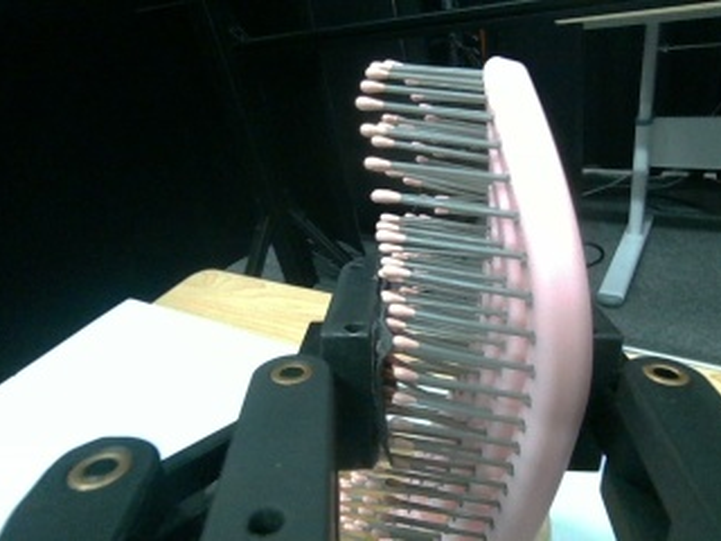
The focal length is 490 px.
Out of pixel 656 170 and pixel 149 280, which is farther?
pixel 656 170

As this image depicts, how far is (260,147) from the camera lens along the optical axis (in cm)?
139.6

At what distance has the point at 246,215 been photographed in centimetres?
153.4

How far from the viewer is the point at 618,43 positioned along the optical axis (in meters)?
1.424

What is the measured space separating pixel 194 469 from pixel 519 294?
0.165 ft

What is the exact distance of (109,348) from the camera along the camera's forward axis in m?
0.481

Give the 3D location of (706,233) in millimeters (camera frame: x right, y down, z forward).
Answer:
(1088, -117, 1448)

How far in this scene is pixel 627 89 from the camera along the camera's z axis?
1479 mm

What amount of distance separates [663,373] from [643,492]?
1.7 cm

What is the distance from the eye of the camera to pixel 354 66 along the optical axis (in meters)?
1.236

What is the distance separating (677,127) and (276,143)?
1.133 metres

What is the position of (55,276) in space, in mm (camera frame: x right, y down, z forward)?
(-645, 12, 1091)

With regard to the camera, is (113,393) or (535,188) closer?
(535,188)

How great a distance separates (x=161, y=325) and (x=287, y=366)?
46.2 centimetres

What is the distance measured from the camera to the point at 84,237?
3.713 ft

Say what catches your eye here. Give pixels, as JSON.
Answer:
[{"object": "pink brush", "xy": [494, 305]}]

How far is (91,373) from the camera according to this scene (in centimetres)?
45.5
